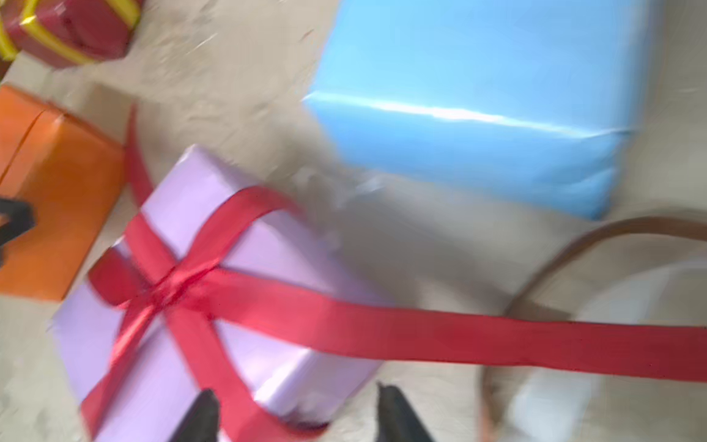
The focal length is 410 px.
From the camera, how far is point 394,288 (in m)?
0.242

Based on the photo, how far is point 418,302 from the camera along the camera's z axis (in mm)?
236

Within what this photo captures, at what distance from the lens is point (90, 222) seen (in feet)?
1.078

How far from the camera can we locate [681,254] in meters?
0.205

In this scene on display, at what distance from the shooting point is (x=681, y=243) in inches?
8.10

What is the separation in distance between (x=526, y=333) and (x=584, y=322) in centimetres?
2.6

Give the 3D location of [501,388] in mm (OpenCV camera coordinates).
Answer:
(67, 72, 213)

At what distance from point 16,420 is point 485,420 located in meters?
0.356

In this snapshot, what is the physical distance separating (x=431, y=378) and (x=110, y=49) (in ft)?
1.357

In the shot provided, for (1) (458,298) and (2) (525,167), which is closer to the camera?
(2) (525,167)

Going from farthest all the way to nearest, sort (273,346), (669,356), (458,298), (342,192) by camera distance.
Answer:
(342,192), (458,298), (669,356), (273,346)

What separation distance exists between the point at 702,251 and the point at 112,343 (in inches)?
10.77

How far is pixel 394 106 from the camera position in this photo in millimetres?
184

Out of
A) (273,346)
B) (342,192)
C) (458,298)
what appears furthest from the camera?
(342,192)

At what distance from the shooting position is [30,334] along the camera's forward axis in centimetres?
33.7

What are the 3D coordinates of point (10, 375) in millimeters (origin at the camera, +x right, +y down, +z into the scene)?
(-298, 126, 332)

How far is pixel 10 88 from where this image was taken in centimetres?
32.2

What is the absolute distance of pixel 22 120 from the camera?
0.294 metres

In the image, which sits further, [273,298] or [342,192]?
[342,192]

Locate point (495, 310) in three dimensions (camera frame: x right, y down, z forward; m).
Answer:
(0.068, 0.040, 0.223)

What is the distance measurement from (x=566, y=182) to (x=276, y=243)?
0.123 meters

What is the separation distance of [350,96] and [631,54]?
0.105 meters

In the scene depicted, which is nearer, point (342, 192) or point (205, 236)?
point (205, 236)
